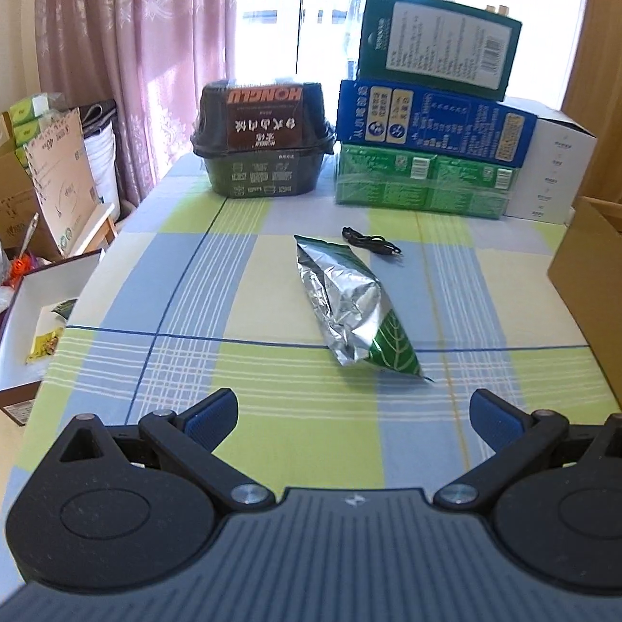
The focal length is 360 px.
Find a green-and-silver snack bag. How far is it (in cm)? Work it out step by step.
Position in the image: (360, 325)
Edges: (319, 324), (385, 293)
Apparent size = √((385 − 319)² + (324 − 293)²) = 73 px
Actual size ≈ 6.6 cm
Depth = focal length × actual size ÷ apparent size = 360 × 6.6 ÷ 73 = 32.5 cm
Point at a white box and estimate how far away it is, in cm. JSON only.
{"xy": [551, 173], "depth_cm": 48.5}
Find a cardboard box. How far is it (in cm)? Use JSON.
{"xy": [379, 113], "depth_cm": 41.3}
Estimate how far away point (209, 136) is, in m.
0.409
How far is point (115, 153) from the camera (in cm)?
112.5
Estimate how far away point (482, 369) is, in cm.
33.2
